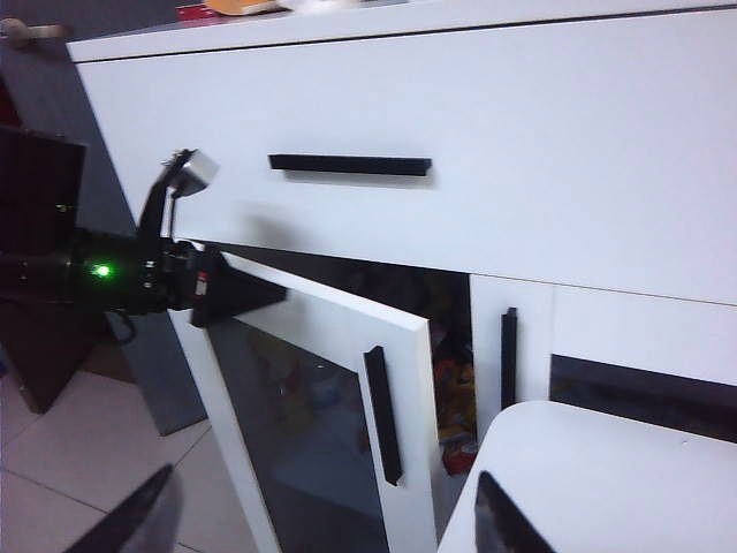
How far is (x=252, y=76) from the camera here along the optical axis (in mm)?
440

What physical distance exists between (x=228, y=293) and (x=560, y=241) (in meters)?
0.254

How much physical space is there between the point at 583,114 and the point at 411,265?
194mm

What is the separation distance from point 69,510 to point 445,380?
3.954 ft

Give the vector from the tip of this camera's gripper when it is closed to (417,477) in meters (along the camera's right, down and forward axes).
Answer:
(0.046, 0.142, 0.369)

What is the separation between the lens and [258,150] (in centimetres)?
47.5

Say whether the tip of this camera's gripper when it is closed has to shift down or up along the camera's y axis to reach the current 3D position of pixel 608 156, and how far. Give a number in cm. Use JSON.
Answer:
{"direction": "up", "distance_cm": 11.6}

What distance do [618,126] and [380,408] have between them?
0.274 m

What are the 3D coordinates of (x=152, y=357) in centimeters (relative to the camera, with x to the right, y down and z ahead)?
(-59.9, 22.4, 141.6)

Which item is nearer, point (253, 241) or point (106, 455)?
point (253, 241)

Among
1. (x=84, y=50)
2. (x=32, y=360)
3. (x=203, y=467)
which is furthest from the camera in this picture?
(x=32, y=360)

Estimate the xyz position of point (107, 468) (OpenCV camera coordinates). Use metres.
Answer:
(-0.773, 0.560, 1.521)

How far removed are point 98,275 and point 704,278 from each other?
417 millimetres

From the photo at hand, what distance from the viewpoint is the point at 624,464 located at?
393 mm

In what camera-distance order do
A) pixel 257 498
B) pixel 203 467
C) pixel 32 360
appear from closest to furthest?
pixel 257 498 < pixel 203 467 < pixel 32 360

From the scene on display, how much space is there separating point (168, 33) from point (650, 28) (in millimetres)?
375

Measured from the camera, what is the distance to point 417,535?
511mm

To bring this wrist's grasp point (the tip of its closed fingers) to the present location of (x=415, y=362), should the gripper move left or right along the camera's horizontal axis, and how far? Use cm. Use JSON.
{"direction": "right", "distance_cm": 3.9}

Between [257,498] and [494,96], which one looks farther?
[257,498]

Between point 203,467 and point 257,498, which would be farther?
point 203,467

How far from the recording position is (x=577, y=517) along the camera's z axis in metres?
0.360

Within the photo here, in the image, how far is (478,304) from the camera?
0.454 metres

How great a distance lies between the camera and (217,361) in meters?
0.676

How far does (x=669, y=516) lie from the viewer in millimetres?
352

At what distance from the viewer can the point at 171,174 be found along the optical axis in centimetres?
38.6

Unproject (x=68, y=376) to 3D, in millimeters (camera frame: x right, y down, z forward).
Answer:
(-1079, 357, 1853)

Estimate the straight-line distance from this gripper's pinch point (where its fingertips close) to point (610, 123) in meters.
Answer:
0.321
